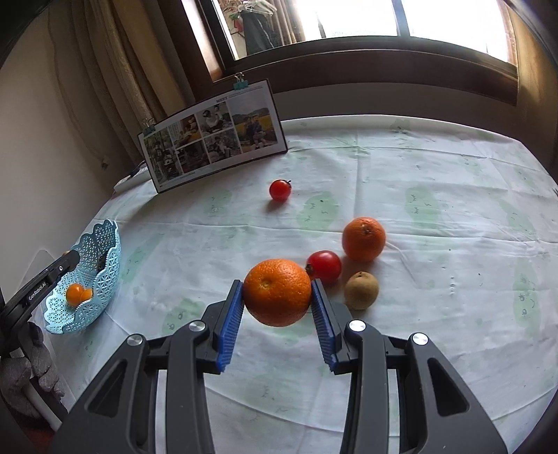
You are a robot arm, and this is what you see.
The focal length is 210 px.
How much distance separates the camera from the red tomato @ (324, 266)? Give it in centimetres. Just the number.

16.3

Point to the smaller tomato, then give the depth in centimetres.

(280, 189), 26.2 cm

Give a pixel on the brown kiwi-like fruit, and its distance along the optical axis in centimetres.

(362, 291), 14.0 cm

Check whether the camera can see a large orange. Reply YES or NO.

YES

